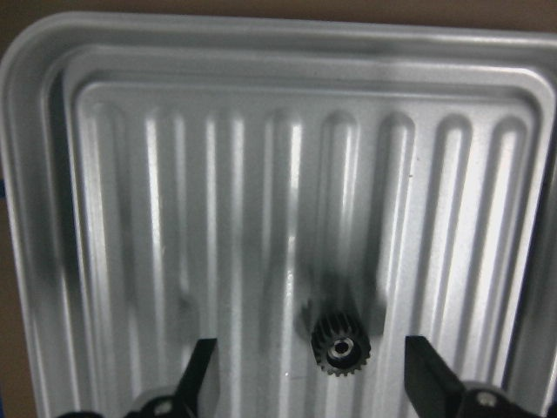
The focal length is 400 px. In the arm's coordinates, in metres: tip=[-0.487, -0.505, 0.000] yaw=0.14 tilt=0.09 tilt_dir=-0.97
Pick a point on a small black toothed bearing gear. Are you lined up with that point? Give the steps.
Small black toothed bearing gear: at (341, 346)
Going straight down, the gripper lands at: (310, 354)
Offset right in the image ≈ 0.012 m
Offset up in the image ≈ 0.005 m
Image right, in the arm's axes = (cos(yaw), sin(yaw)) = (cos(0.14), sin(0.14)) = (0.990, 0.140)
Image up, in the arm's axes = (-sin(yaw), cos(yaw)) = (-0.140, 0.990)
Move = offset right × image right + offset up × image up = 0.012 × (0.990, 0.140) + 0.005 × (-0.140, 0.990) = (0.011, 0.007) m
Target = tip + move = (-0.487, -0.505) + (0.011, 0.007) = (-0.476, -0.498) m
Distance to move = √(0.011² + 0.007²) = 0.013 m
Lined up (within 0.02 m)? 0.013 < 0.02, so yes
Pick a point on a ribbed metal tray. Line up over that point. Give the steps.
Ribbed metal tray: at (223, 178)
Going straight down, the gripper lands at: (310, 354)
Offset right in the image ≈ -0.030 m
Offset up in the image ≈ 0.071 m
Image right, in the arm's axes = (cos(yaw), sin(yaw)) = (cos(0.14), sin(0.14)) = (0.990, 0.140)
Image up, in the arm's axes = (-sin(yaw), cos(yaw)) = (-0.140, 0.990)
Move = offset right × image right + offset up × image up = -0.030 × (0.990, 0.140) + 0.071 × (-0.140, 0.990) = (-0.040, 0.066) m
Target = tip + move = (-0.487, -0.505) + (-0.040, 0.066) = (-0.527, -0.439) m
Distance to move = √((-0.040)² + 0.066²) = 0.077 m
Already lined up (within 0.02 m)? 0.077 ≥ 0.02, so no
